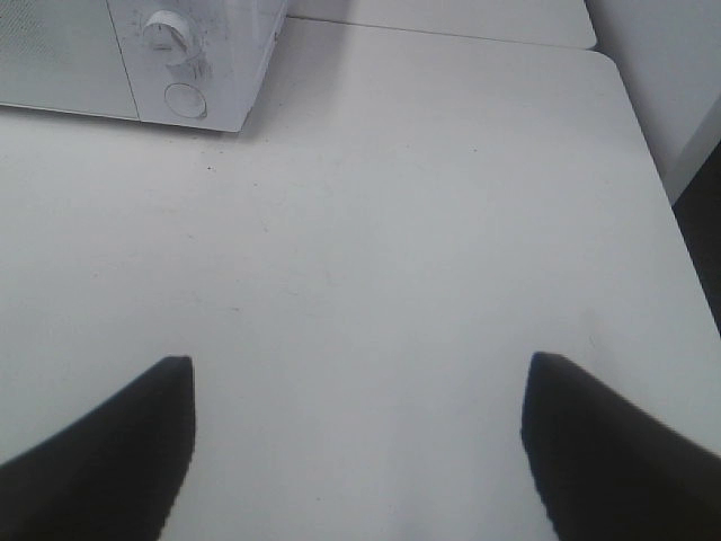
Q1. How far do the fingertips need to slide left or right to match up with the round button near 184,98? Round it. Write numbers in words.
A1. Six inches left

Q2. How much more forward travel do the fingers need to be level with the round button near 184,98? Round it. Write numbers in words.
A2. Sixteen inches

